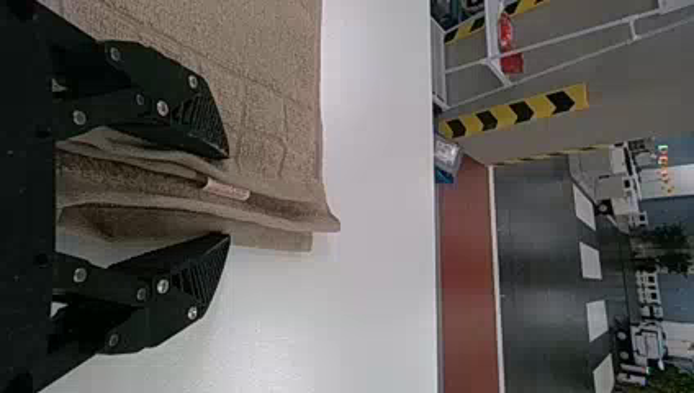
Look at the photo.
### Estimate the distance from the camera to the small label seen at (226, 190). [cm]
Around 21 centimeters.

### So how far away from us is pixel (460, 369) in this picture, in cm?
Around 227 centimeters.

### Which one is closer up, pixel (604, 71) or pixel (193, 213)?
Pixel (193, 213).

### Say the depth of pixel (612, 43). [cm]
Around 166 centimeters.

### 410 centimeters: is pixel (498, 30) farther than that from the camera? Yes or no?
No.

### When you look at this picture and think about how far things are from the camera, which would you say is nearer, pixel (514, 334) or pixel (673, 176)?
Pixel (514, 334).

